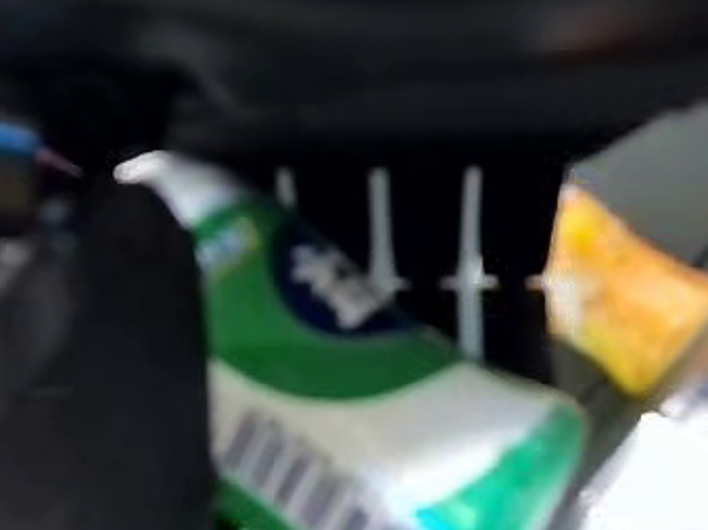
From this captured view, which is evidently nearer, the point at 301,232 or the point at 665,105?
the point at 665,105

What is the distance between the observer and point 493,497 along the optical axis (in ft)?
0.268

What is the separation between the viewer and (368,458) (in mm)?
81

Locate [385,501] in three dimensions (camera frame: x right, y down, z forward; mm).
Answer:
(4, 31, 79)

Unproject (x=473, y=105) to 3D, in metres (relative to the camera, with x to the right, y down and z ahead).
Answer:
(0.012, -0.016, 0.062)

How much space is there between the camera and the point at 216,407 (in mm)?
82

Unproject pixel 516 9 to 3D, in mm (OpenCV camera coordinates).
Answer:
(13, -20, 51)

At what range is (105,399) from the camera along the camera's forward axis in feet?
0.209

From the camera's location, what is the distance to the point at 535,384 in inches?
3.94

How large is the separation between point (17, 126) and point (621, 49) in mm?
56

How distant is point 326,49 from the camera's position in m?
0.055

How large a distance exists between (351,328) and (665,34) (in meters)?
0.054

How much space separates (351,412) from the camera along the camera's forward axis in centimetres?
8.3

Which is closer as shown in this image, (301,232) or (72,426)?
(72,426)

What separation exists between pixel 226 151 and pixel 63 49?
0.094 ft

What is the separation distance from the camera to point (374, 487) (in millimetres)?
80

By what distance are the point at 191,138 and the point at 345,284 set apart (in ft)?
0.099

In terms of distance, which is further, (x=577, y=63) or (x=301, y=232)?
(x=301, y=232)

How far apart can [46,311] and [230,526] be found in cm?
4.0

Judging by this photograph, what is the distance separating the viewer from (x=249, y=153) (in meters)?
0.087
